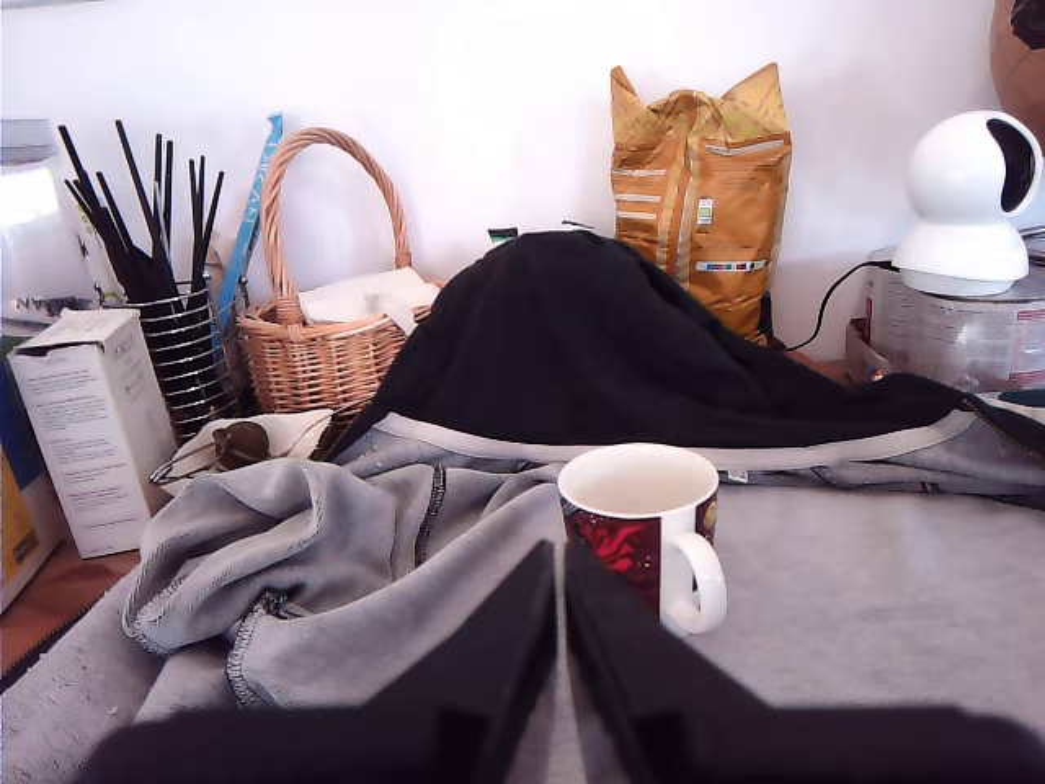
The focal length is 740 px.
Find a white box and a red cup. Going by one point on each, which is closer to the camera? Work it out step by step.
White box: at (93, 423), depth ≈ 48.9 cm
Red cup: at (639, 533), depth ≈ 36.1 cm
Depths: 36.1 < 48.9
Answer: red cup
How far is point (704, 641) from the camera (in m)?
0.39
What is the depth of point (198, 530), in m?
0.42
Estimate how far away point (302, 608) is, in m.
0.39
